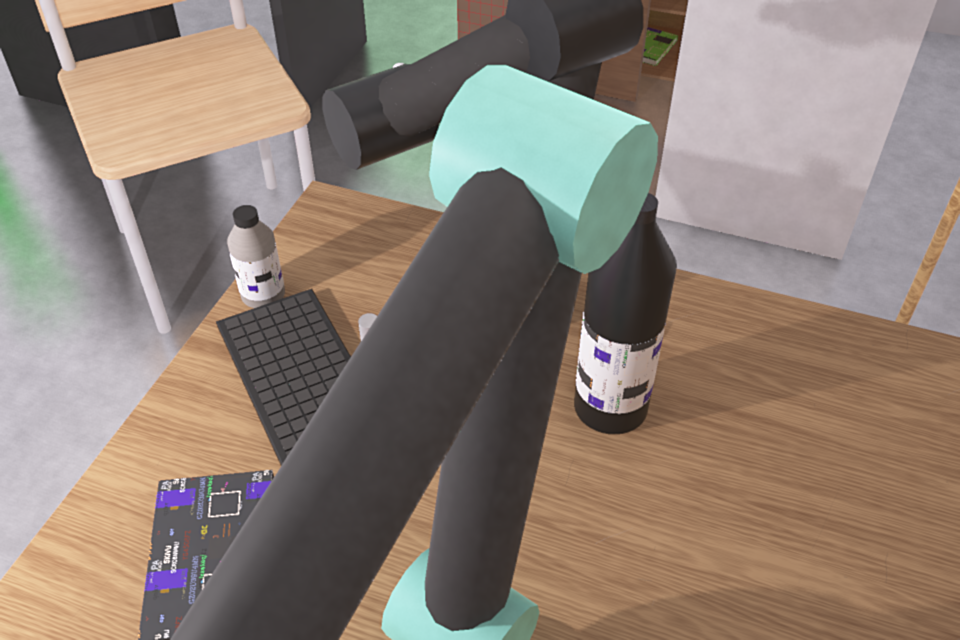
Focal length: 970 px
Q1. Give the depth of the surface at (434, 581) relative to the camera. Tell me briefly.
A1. About 785 millimetres from the camera.

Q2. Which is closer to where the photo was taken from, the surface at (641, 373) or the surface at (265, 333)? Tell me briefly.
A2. The surface at (641, 373), it seems.

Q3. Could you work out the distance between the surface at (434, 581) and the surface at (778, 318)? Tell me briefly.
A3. Straight line: 668 millimetres.

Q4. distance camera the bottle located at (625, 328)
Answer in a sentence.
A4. The depth is 999 millimetres.

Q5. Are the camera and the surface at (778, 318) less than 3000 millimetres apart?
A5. yes

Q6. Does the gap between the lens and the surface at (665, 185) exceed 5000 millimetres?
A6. no

